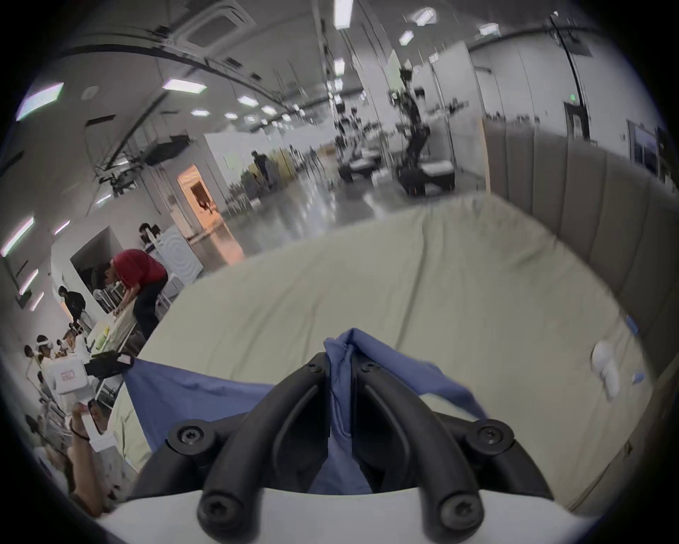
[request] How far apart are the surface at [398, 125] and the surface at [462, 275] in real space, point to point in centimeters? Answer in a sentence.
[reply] The distance from the surface at [398, 125] to the surface at [462, 275] is 348.1 centimeters.
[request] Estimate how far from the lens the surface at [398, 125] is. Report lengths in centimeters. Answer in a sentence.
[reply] The surface at [398, 125] has a depth from the camera of 277.5 centimeters.
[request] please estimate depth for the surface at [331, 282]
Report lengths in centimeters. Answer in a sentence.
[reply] The distance from the camera to the surface at [331, 282] is 66.1 centimeters.
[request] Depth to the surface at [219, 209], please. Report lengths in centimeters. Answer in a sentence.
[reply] The camera sees the surface at [219, 209] at a depth of 621.2 centimeters.
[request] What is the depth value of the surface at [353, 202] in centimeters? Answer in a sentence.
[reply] The surface at [353, 202] appears at a camera distance of 277.2 centimeters.
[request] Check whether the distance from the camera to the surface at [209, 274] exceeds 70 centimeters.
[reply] yep
